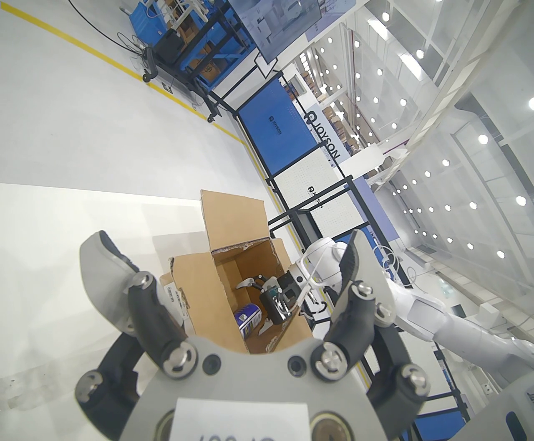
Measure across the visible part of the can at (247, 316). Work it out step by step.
Real span ≈ 6.0 cm
Endpoints: (243, 306), (253, 327)
Span in pixels = √((253 − 243)² + (327 − 306)²) = 23 px
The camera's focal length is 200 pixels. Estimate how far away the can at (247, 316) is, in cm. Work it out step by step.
Depth = focal length × real span / span in pixels = 200 × 6.0 / 23 = 52.2 cm
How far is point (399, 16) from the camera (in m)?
3.05
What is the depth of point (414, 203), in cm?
535.1
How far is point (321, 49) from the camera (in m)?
4.53
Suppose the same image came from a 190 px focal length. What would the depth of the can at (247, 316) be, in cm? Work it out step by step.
Depth = focal length × real span / span in pixels = 190 × 6.0 / 23 = 49.6 cm
